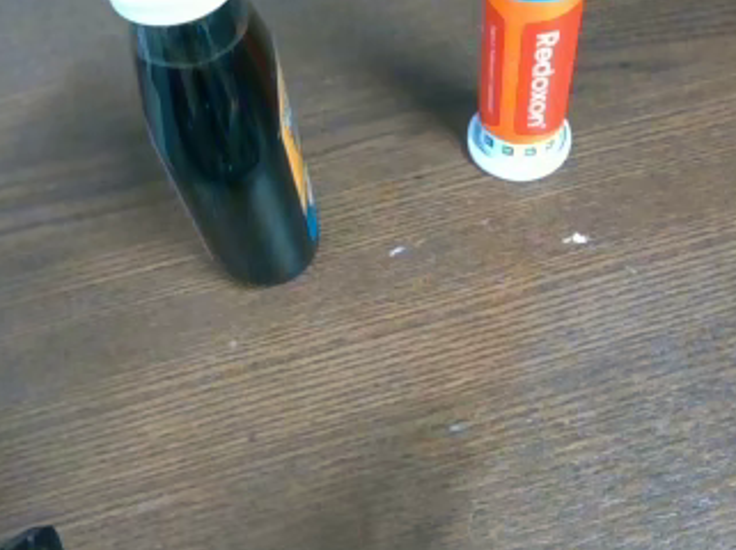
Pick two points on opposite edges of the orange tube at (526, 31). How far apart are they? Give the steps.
Real size ≈ 2.7 cm
Edge pixels: (483, 28), (579, 36)
Size in pixels = √((579 - 483)² + (36 - 28)²) = 96 px
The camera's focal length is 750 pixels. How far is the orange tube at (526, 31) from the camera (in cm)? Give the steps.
Distance = focal length × real size / size in pixels = 750 × 2.7 / 96 = 21.1 cm
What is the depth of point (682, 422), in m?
0.20
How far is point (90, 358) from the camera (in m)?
0.22
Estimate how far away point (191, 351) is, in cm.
21.9
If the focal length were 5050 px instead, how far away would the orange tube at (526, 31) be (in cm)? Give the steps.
Distance = focal length × real size / size in pixels = 5050 × 2.7 / 96 = 142.0 cm
